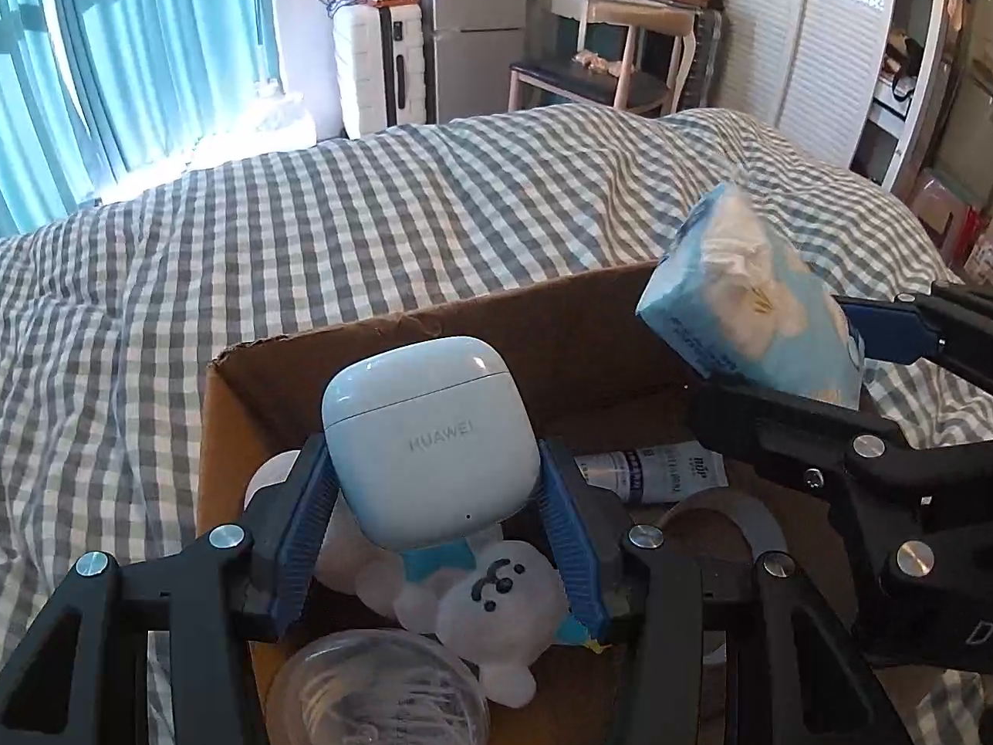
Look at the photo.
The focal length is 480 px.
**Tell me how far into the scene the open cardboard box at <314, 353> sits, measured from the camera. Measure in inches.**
5.8 inches.

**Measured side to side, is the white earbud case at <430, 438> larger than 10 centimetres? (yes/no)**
No.

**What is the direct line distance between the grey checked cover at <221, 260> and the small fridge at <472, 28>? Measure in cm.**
167.8 centimetres.

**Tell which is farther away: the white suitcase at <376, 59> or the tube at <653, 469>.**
The white suitcase.

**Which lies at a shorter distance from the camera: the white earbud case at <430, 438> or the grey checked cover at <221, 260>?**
The white earbud case.

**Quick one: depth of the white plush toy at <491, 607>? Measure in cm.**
11.2 centimetres.

